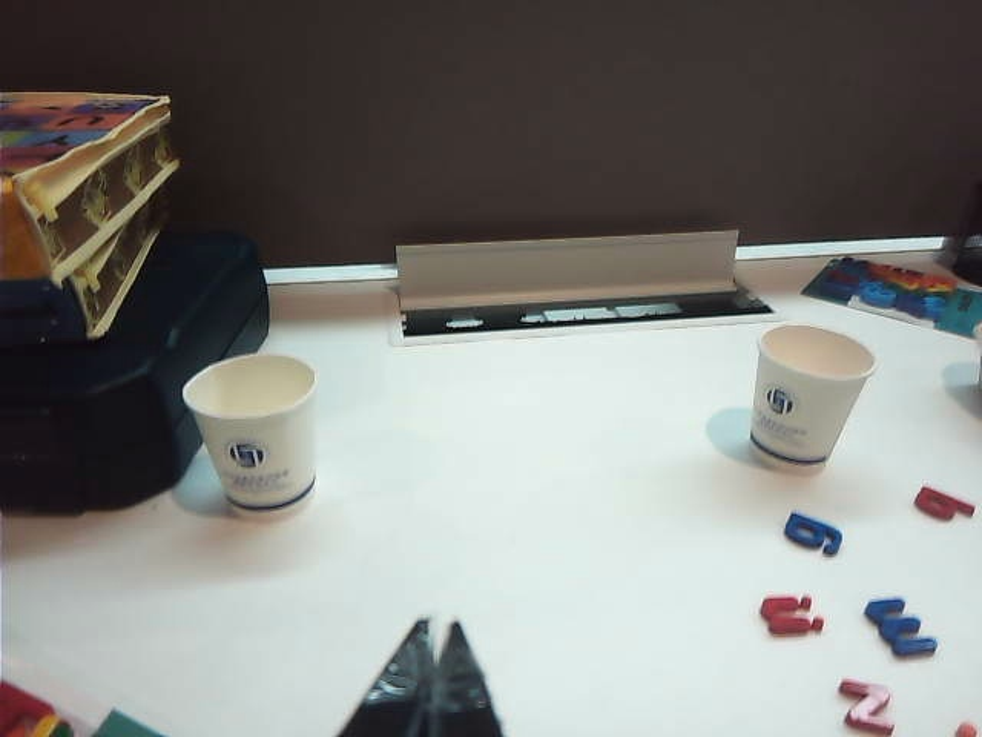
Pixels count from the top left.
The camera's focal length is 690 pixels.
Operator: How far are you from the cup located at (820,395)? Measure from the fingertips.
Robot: 40 cm
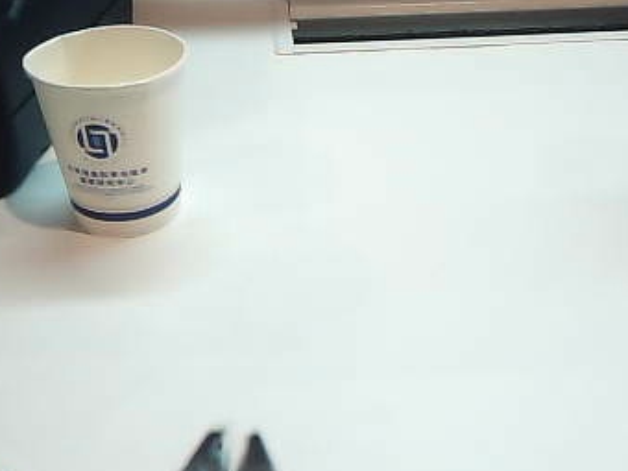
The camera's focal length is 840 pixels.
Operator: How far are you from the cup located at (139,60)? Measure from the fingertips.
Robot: 34 cm
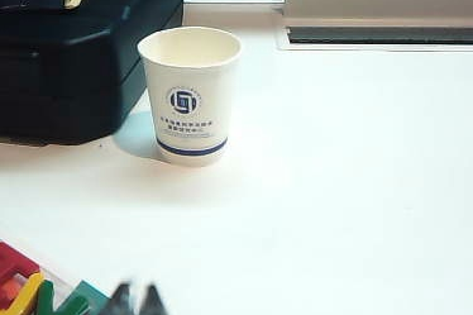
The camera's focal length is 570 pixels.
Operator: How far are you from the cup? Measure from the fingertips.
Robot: 31 cm
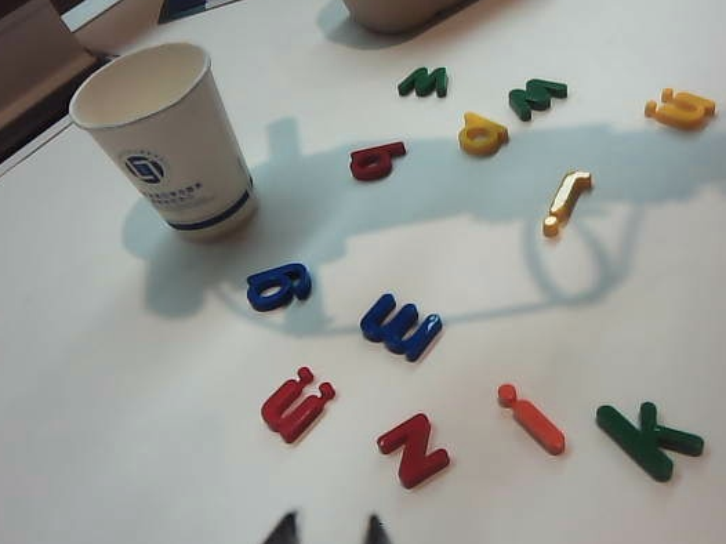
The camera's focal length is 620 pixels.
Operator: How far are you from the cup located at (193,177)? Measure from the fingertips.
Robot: 26 cm
